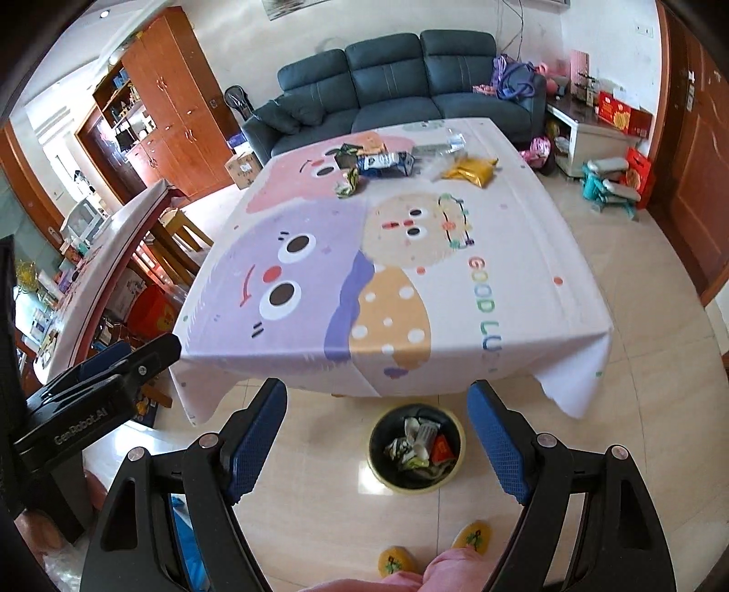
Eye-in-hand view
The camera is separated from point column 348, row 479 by 79.0 cm.
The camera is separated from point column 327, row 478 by 80.4 cm.
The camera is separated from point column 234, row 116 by 201.5 cm.
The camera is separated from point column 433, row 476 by 71.3 cm.
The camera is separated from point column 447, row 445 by 71.8 cm.
